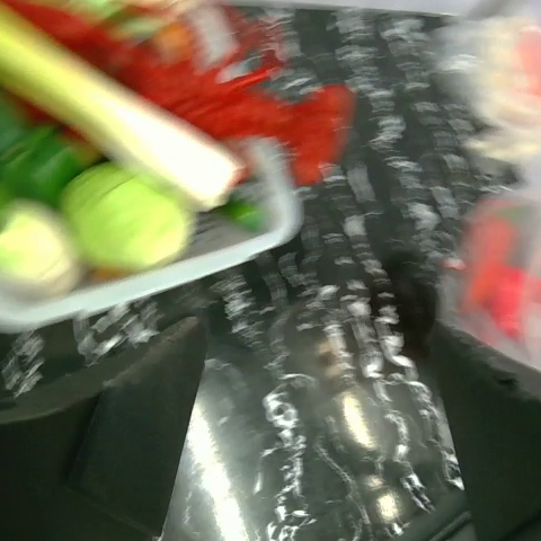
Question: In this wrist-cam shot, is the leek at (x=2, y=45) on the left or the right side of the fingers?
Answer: I'm going with left.

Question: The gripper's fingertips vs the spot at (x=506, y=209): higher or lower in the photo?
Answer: The gripper's fingertips are lower in the photo.

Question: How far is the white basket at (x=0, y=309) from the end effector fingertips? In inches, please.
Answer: 10.3 inches, roughly.

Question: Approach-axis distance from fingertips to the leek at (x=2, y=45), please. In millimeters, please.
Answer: 242 millimeters more.

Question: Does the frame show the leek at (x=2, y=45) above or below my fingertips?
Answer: The leek at (x=2, y=45) appears above the fingertips in the frame.

